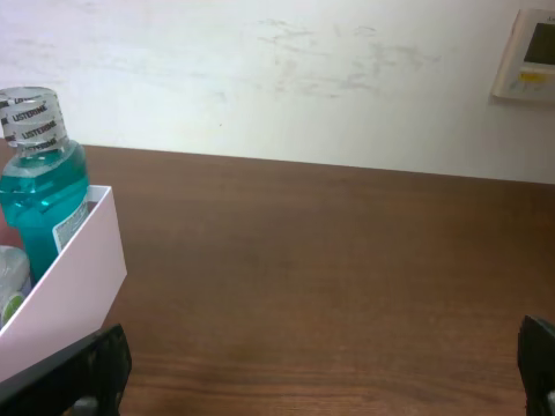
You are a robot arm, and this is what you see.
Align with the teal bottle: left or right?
left

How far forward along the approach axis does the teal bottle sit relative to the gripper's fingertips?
14.4 centimetres

